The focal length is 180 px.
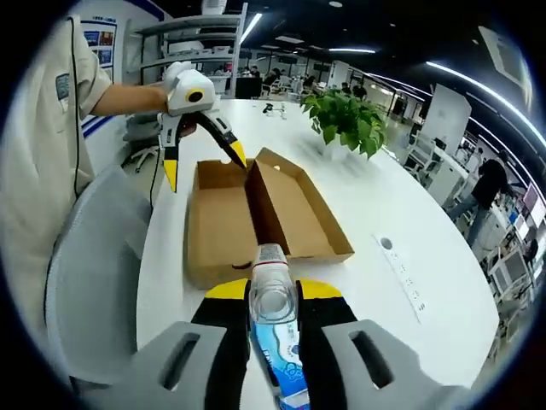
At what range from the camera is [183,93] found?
19.7 centimetres

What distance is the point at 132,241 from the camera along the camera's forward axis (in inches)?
12.82

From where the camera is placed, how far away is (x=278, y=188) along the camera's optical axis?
417mm

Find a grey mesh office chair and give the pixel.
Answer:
[90, 273]

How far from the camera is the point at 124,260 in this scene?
27.8cm

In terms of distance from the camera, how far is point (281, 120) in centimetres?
108.4

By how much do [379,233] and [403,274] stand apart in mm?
142

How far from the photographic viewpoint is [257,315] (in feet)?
0.283

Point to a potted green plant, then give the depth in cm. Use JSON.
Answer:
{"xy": [345, 120], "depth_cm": 56.9}

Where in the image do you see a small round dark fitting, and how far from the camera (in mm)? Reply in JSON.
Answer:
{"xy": [386, 243], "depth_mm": 414}

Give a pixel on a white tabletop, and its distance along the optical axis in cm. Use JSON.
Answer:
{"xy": [409, 256], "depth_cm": 38.6}

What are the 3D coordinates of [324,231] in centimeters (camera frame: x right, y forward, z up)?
(11.9, 40.6, -7.0)

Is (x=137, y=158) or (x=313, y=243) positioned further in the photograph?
(x=137, y=158)

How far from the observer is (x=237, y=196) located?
18.55 inches

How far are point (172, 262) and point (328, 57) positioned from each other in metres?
7.382

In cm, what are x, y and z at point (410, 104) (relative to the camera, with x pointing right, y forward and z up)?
(449.8, 395.0, 319.1)

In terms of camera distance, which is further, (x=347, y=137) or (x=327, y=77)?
(x=327, y=77)

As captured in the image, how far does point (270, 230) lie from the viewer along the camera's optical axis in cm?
34.3

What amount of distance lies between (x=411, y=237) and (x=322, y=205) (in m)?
0.338

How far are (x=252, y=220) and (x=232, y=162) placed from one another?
156 mm

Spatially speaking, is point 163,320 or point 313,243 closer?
point 163,320
